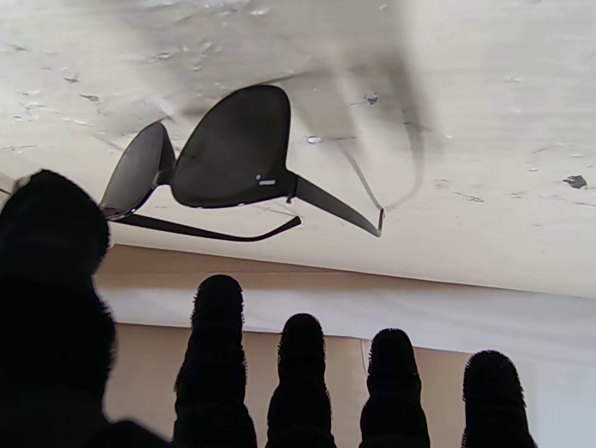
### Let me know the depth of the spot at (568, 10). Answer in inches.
4.0

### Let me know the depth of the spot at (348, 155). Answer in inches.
8.0

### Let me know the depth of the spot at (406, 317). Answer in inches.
16.5

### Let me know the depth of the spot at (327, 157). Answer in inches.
8.3

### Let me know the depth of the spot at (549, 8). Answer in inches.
4.0

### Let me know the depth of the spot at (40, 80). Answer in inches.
7.7

